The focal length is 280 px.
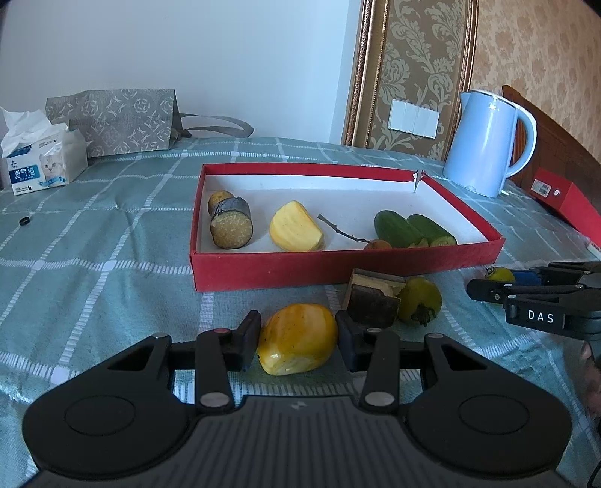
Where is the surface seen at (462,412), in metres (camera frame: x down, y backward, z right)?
(0.038, -0.049, 0.038)

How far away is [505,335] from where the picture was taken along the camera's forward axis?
0.591ft

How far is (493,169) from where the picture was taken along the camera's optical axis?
1.624 feet

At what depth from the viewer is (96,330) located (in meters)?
0.143

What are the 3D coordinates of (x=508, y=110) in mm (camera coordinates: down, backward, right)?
(-304, -426, 460)

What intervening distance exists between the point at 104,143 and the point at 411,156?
2.310 ft

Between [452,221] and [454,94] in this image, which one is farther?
[454,94]

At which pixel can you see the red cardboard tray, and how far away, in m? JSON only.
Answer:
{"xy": [337, 268], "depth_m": 0.201}

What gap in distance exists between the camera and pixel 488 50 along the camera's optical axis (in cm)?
63.8

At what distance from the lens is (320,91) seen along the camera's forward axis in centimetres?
72.1

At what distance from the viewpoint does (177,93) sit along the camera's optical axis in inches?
25.42

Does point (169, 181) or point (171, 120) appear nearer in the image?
point (169, 181)

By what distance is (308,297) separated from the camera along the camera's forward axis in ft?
0.657

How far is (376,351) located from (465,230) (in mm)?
304

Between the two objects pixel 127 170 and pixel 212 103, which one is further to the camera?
pixel 212 103

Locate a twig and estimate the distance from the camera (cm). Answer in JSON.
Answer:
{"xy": [338, 231], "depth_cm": 27.9}

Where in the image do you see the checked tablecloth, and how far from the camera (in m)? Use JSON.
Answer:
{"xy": [112, 262], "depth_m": 0.198}

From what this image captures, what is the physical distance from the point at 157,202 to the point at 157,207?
0.012 m

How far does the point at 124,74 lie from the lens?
1.873ft

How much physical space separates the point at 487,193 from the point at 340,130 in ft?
1.395
